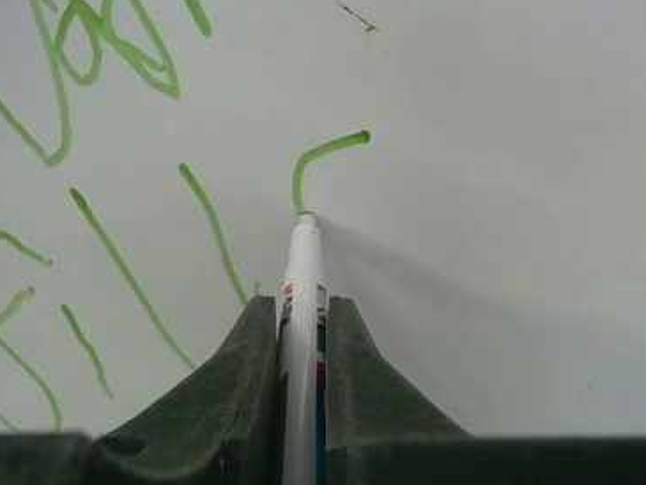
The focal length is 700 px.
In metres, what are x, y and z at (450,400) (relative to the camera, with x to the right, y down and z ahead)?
(0.039, 0.048, 0.210)

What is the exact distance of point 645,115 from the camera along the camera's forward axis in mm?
164

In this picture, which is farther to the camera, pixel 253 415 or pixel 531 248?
pixel 531 248

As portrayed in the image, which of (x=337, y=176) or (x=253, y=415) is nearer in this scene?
(x=253, y=415)

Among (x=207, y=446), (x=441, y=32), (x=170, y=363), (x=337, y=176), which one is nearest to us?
(x=207, y=446)

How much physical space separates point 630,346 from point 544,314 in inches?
1.05

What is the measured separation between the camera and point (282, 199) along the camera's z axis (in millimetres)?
187

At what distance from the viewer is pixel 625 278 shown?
0.604 feet

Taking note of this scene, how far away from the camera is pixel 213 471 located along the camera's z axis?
0.07 meters

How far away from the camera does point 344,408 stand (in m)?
0.09

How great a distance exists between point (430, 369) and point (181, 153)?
0.311 ft

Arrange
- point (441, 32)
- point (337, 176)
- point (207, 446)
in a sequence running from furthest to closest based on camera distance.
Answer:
point (337, 176)
point (441, 32)
point (207, 446)

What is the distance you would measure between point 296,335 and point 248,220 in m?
0.07

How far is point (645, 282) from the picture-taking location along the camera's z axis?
0.18 metres

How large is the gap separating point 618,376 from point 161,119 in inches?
5.77

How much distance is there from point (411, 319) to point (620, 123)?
0.251 ft

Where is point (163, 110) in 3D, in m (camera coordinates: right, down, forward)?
(-0.041, -0.034, 0.180)

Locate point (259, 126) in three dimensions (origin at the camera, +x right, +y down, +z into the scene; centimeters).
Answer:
(-1.6, -3.0, 17.9)

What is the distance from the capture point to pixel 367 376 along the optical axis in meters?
0.10

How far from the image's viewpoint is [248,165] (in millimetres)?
184

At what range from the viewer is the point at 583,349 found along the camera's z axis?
0.20m

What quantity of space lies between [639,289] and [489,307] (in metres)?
0.04

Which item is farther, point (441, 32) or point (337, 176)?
point (337, 176)
